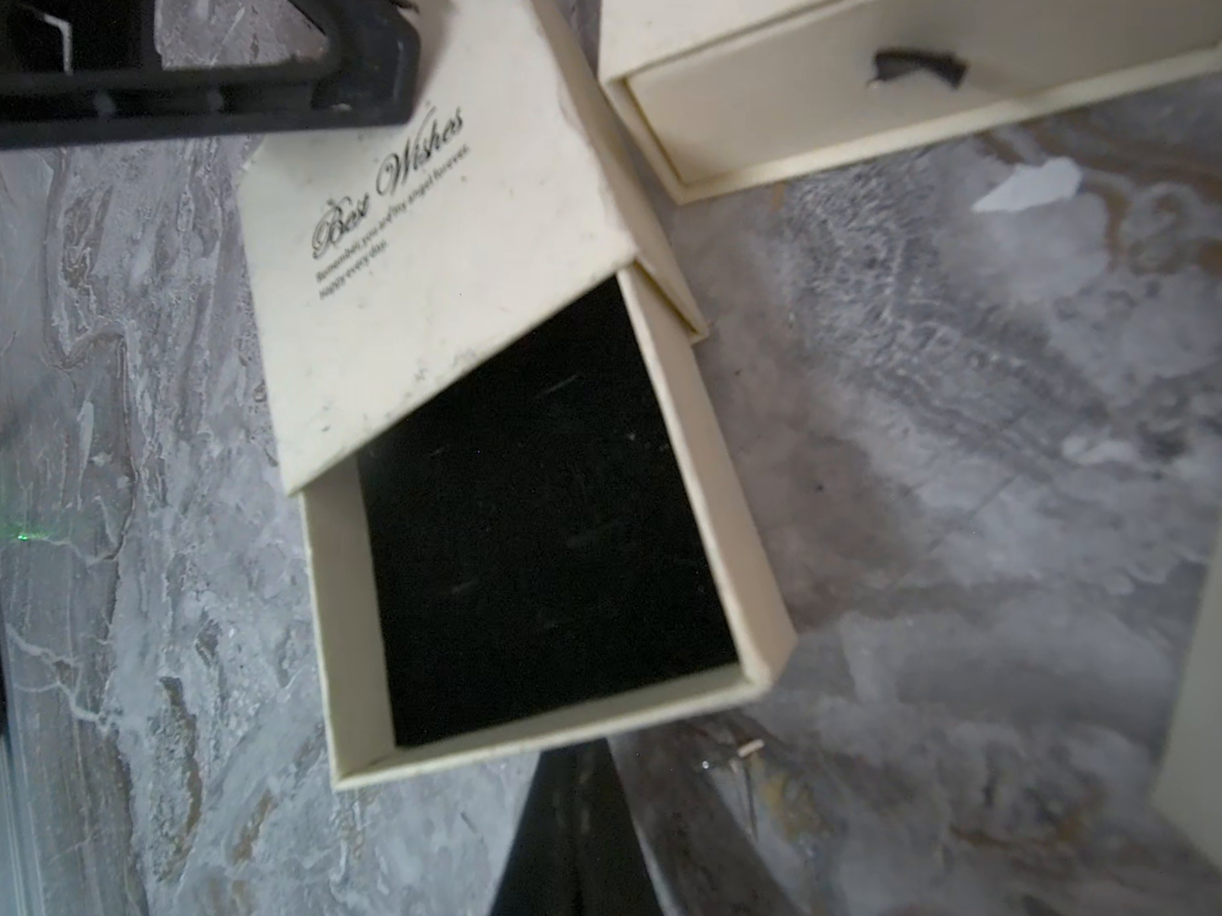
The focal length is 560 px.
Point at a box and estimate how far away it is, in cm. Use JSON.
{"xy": [546, 596], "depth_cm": 10.3}
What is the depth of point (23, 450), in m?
0.26
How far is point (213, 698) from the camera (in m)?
0.17
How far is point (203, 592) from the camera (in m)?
0.17
